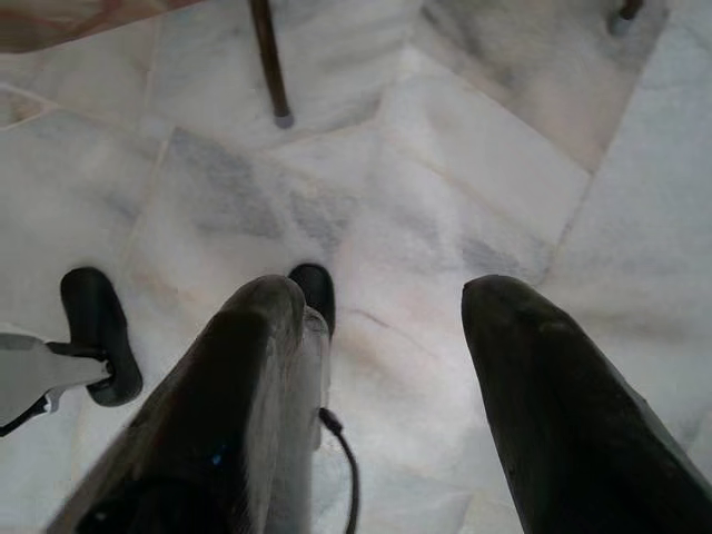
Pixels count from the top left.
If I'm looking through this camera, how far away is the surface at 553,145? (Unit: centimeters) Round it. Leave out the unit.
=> 63
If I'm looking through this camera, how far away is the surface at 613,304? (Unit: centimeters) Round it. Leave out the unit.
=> 65
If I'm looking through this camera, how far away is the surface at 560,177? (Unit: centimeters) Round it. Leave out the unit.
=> 63
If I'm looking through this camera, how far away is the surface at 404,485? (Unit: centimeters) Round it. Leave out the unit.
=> 67
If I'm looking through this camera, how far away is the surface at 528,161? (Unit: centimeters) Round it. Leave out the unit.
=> 63
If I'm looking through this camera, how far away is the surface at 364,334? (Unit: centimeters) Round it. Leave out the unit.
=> 65
